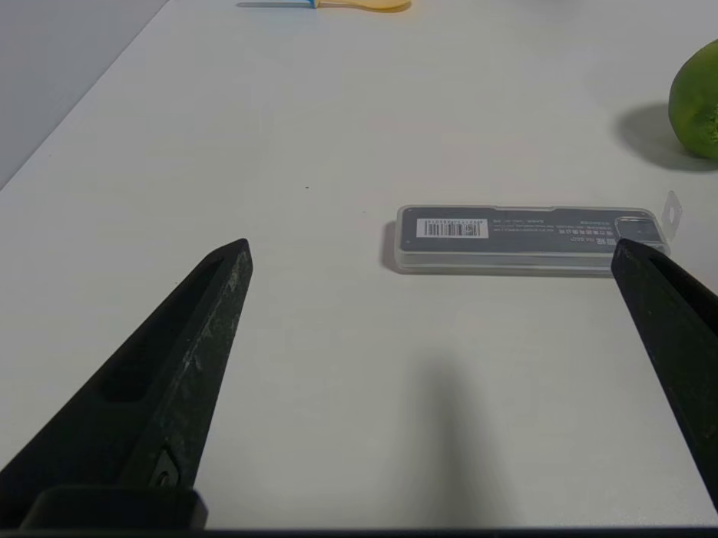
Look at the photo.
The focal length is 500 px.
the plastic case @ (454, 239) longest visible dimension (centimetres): 12.3
